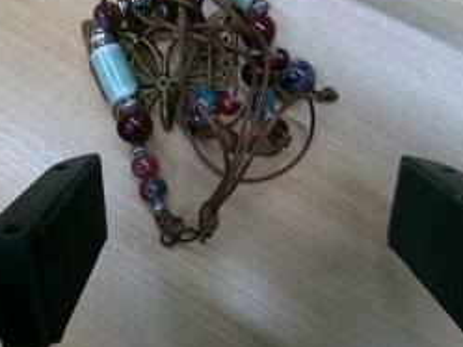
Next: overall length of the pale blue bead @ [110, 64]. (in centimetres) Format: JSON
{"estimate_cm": 1.5}
